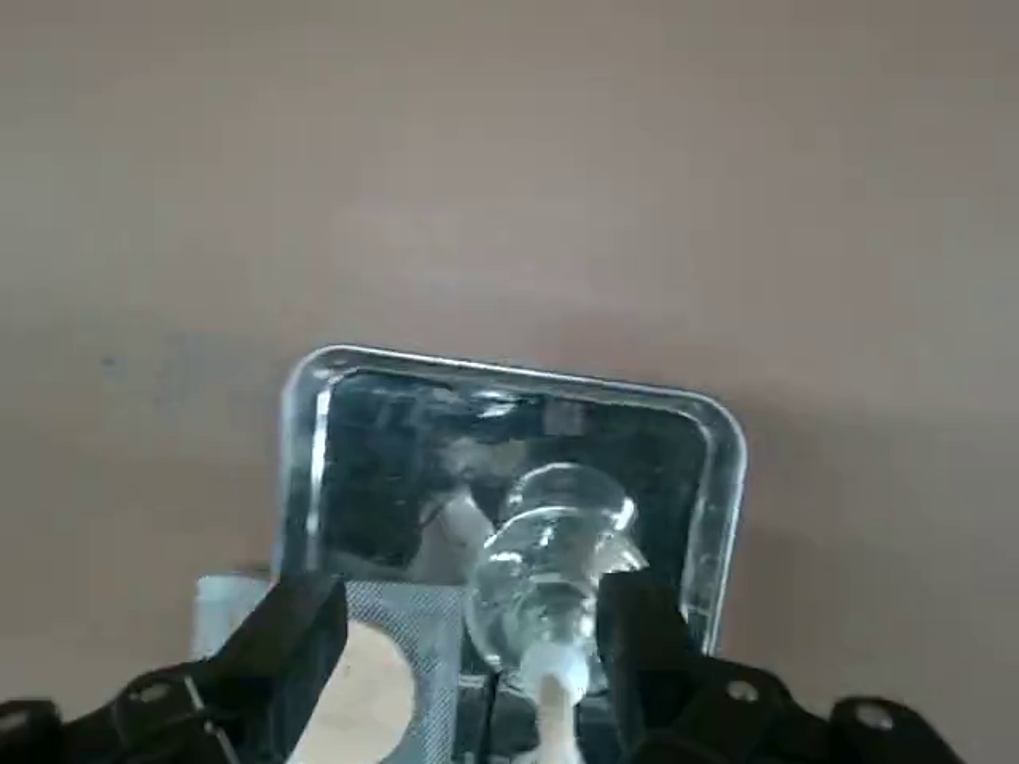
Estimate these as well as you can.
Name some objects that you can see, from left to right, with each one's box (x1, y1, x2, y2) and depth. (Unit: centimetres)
clear plastic blister packet: [193, 575, 463, 764], 29.9 cm
silver metal tray: [274, 345, 747, 761], 29.7 cm

